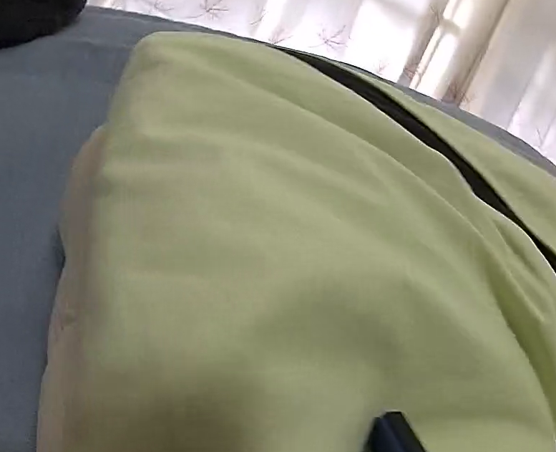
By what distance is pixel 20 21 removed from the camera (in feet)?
1.986

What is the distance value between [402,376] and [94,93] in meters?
0.548

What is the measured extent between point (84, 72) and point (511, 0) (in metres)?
0.947

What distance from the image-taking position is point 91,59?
616 mm

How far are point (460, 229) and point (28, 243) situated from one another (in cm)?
30.4

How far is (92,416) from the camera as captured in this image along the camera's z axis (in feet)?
0.257

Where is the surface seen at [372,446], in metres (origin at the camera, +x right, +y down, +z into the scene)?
(0.025, 0.055, 0.101)

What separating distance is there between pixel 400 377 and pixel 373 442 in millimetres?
23

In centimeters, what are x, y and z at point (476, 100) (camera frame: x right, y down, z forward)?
(51.7, -34.3, 103.9)

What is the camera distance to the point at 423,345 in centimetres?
12.4

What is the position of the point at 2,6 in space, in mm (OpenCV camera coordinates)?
(-462, -416, 596)

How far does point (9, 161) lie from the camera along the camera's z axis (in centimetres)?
37.8

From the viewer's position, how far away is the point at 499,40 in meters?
0.932

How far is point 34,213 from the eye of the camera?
13.17 inches

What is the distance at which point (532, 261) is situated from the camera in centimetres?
17.7

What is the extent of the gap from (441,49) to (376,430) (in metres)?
1.085

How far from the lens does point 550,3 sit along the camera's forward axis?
2.727ft
